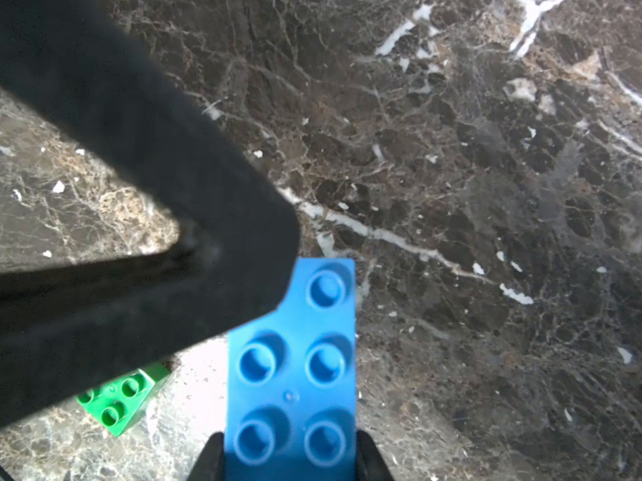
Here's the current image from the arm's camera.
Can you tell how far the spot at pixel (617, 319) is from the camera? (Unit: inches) Approximately 7.4 in.
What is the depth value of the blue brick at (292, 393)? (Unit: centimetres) About 7.7 cm from the camera.
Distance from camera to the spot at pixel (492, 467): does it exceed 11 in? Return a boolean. False
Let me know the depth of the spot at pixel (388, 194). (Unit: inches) Approximately 7.5 in.
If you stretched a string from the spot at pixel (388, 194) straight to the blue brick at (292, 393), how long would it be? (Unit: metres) Roughly 0.134 m in a straight line.
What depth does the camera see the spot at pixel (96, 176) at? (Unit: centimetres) That's 18.4 cm.
